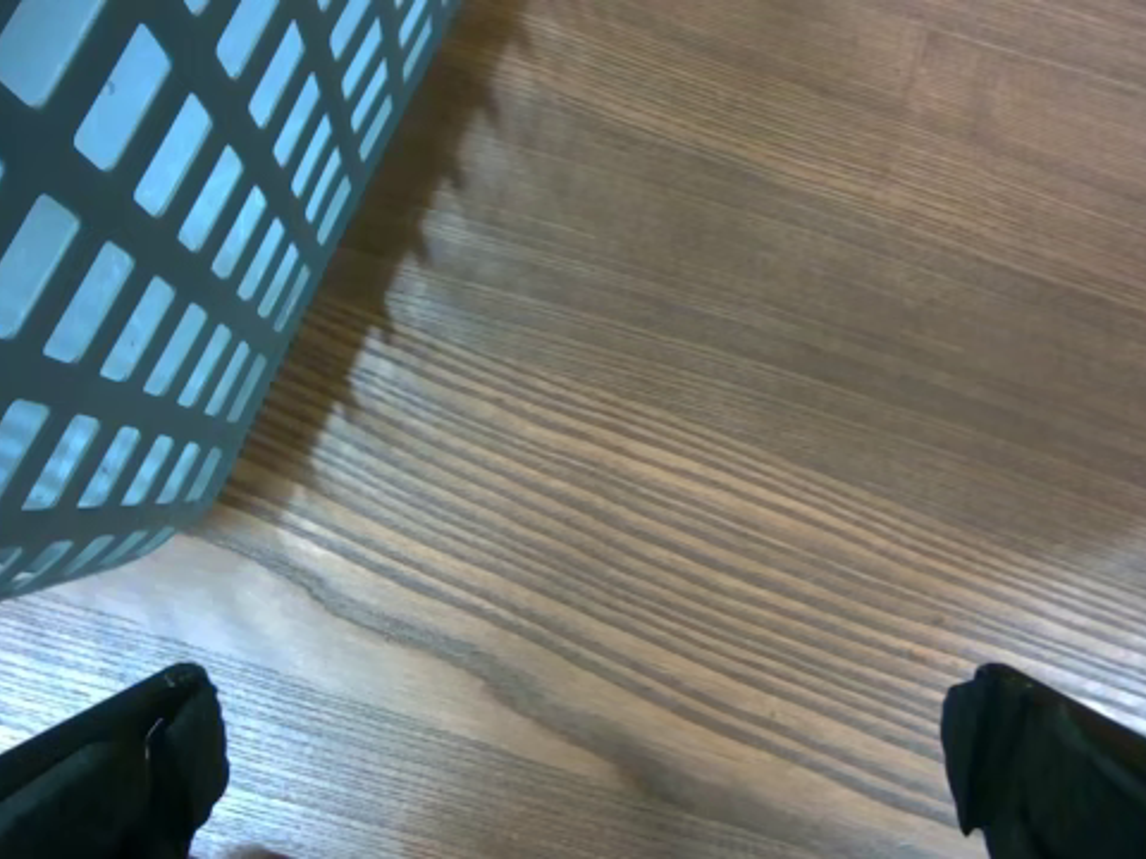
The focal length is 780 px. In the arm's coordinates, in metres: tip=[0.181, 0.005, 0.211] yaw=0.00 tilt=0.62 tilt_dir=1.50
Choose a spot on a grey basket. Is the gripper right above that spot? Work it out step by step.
Grey basket: pixel (103, 153)
Spot straight below the gripper: (566, 600)
Offset right in the picture ≈ -0.094 m
Offset up in the picture ≈ 0.094 m
Picture right, in the arm's axes = (cos(yaw), sin(yaw)) = (cos(0.00), sin(0.00)) = (1.000, 0.000)
Picture up, in the arm's axes = (-sin(yaw), cos(yaw)) = (0.000, 1.000)
Move = offset right * picture right + offset up * picture up = -0.094 * (1.000, 0.000) + 0.094 * (0.000, 1.000) = (-0.094, 0.094) m
New position = tip + move = (0.181, 0.005) + (-0.094, 0.094) = (0.087, 0.099) m
Length of the move = sqrt((-0.094)^2 + 0.094^2) = 0.133 m
Lined up (within 0.02 m)? 0.133 >= 0.02, so no
